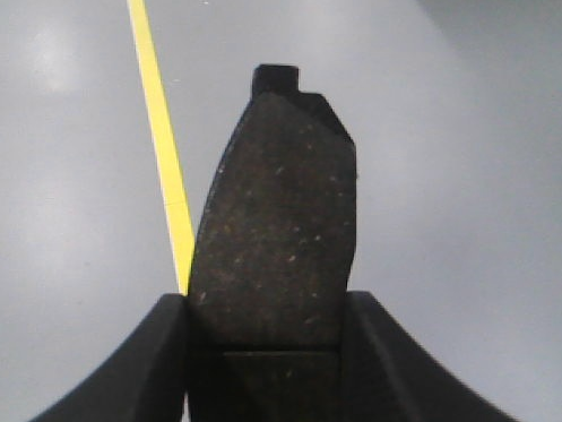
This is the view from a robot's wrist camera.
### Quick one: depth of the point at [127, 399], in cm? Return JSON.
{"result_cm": 7.8}

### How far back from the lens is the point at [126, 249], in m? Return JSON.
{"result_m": 1.323}

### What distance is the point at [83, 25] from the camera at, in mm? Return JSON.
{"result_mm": 1916}

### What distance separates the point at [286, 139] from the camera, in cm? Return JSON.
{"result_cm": 13.4}

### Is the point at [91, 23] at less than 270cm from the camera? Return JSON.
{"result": true}

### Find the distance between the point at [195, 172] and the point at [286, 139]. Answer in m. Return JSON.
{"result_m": 1.377}

